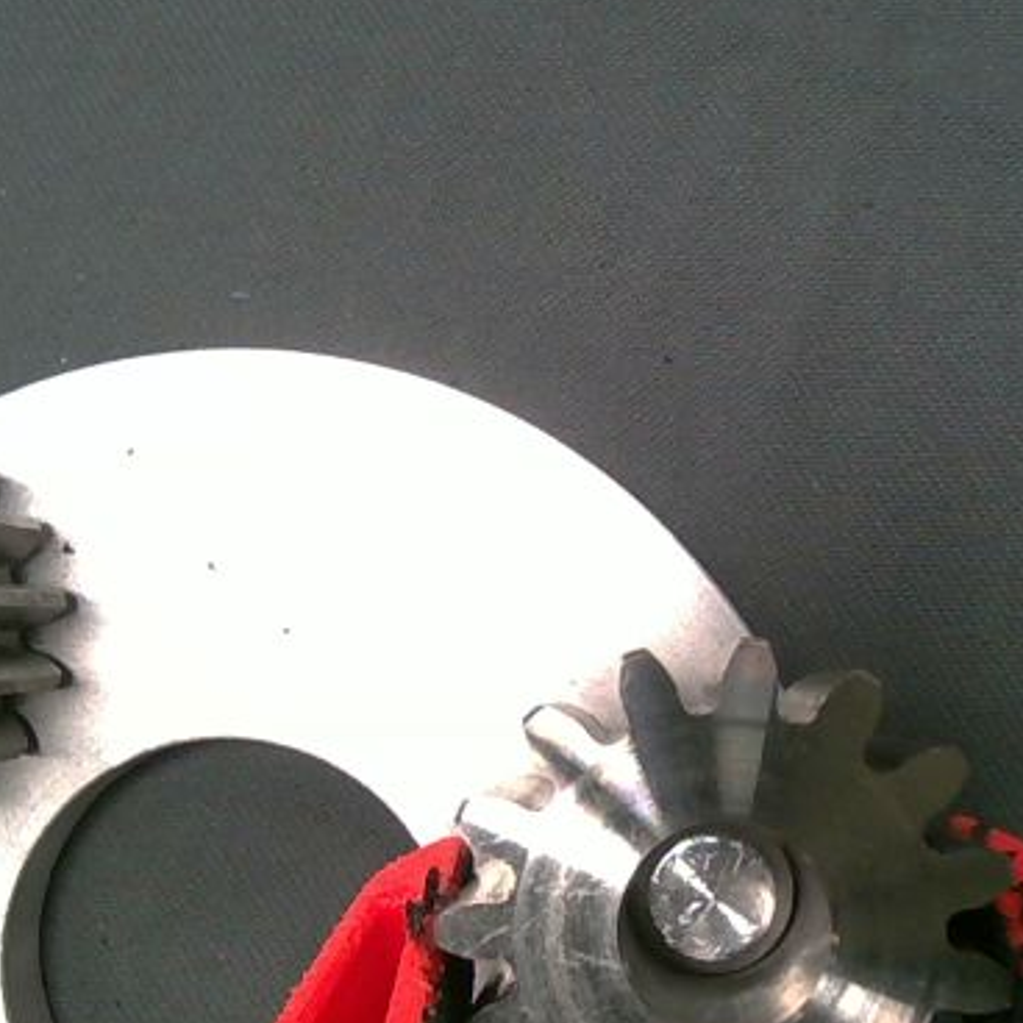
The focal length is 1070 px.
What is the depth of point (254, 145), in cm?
12.9
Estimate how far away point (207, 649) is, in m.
0.119
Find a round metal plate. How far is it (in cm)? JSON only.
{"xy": [332, 560], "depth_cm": 11.9}
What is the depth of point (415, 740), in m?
0.119
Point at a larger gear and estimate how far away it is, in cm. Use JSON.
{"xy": [713, 902], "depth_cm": 7.7}
